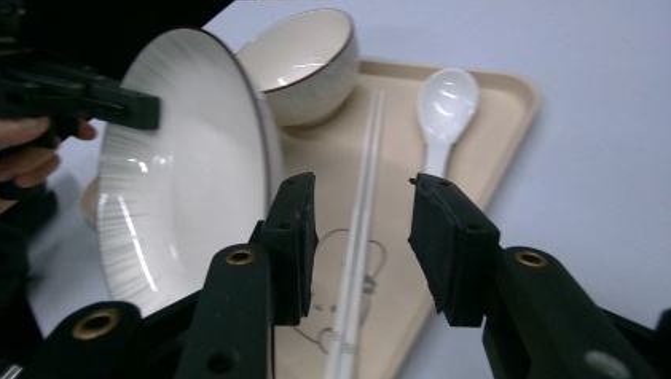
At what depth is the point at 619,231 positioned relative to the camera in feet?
0.59

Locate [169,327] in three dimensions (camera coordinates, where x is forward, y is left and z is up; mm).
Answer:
(65, 31, -26)

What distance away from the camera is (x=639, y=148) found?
7.96 inches

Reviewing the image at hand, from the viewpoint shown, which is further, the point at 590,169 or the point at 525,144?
the point at 525,144

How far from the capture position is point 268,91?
0.26 metres

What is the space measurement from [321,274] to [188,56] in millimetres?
155

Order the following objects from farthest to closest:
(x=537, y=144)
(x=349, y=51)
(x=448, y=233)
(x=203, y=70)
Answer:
1. (x=349, y=51)
2. (x=537, y=144)
3. (x=203, y=70)
4. (x=448, y=233)

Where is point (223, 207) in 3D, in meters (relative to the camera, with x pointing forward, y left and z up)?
(0.202, 0.065, -0.011)

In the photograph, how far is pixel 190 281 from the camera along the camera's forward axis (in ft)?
0.69

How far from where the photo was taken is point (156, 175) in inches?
9.43

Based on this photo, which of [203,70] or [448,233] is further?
[203,70]

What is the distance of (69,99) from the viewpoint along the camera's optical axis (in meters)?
0.21

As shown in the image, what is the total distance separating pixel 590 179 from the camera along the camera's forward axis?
0.660 feet

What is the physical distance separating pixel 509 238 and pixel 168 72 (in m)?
0.23

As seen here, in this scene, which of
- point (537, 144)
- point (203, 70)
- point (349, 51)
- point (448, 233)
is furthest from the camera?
point (349, 51)

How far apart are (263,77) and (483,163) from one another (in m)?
0.21

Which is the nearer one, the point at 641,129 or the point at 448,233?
the point at 448,233

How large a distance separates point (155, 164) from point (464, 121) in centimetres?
21.8

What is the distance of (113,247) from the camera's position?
23.3cm

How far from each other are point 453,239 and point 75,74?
0.27 m

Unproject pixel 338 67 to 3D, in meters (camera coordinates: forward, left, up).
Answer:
(0.257, -0.002, 0.091)

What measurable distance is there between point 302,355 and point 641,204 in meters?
0.20

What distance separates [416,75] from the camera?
30.3cm
